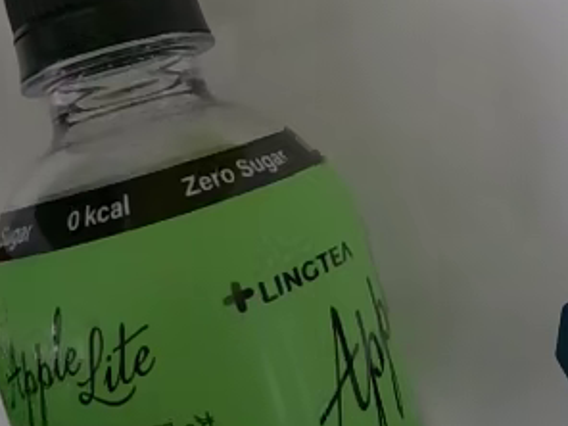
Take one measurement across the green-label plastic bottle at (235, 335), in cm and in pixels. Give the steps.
Physical size ≈ 5.8 cm
Edges: (5, 405), (380, 292)
Apparent size = sqrt((380 - 5)^2 + (405 - 292)^2) = 392 px
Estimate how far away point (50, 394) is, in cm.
10.1
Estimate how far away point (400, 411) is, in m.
0.113
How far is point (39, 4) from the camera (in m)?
0.114
